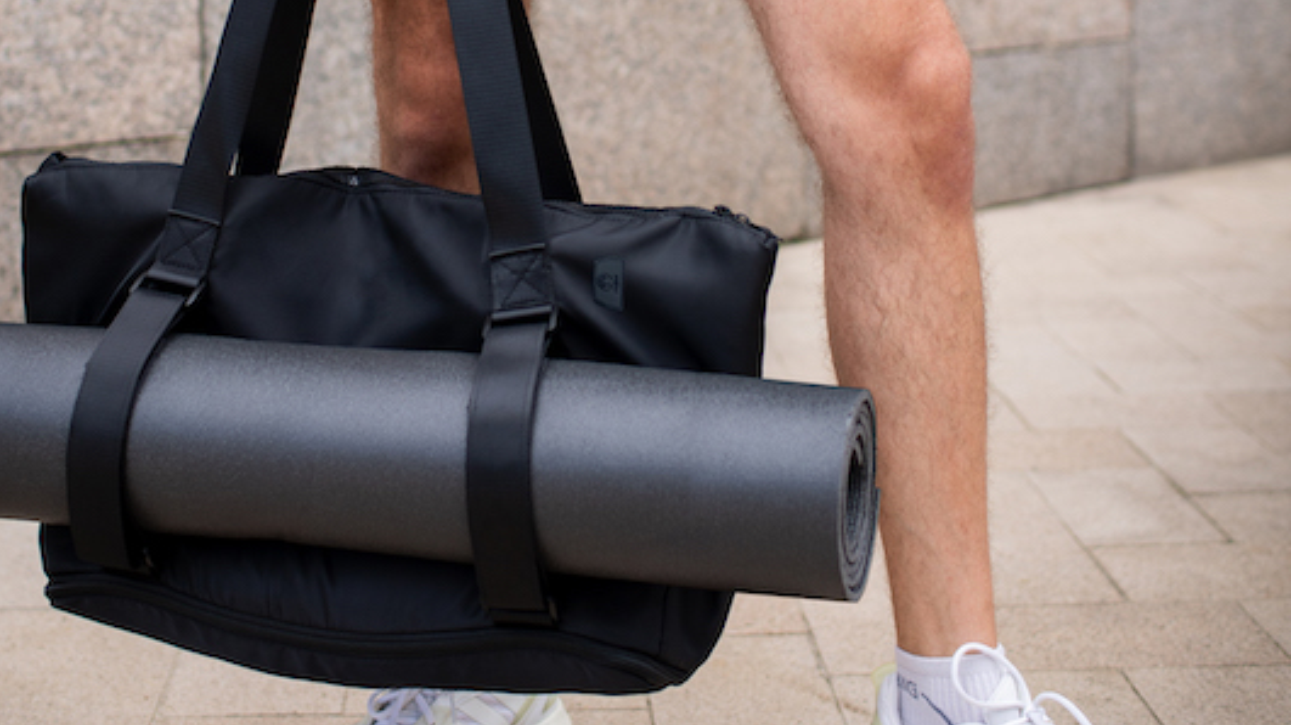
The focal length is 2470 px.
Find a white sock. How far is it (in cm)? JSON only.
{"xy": [942, 692], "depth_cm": 161.1}
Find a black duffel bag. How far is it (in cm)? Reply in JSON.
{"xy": [382, 300], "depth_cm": 153.2}
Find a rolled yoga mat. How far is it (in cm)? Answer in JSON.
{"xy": [385, 451], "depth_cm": 143.7}
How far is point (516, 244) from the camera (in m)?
1.479
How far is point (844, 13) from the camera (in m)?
1.591
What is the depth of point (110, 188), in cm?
157.3
